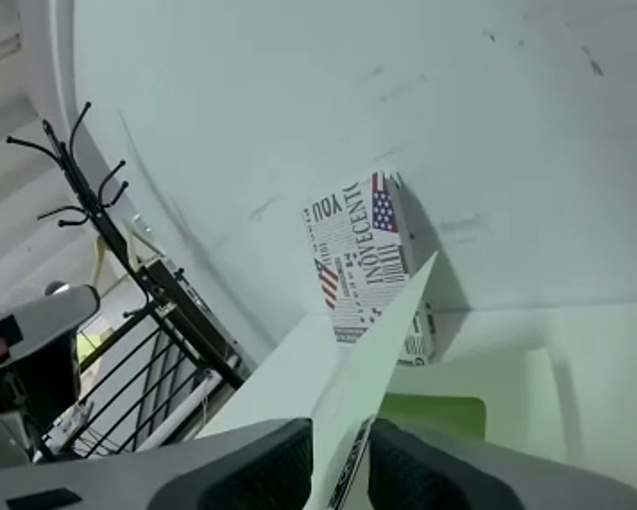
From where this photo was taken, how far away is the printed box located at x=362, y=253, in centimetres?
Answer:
About 36.2 centimetres
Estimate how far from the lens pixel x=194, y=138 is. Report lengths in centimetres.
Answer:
About 58.0 centimetres
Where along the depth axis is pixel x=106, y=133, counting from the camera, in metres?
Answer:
About 0.967 metres
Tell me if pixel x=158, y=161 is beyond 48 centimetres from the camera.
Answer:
Yep
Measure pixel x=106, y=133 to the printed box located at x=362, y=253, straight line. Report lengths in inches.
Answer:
About 49.2 inches
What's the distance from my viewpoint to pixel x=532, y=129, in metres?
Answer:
About 0.210 metres
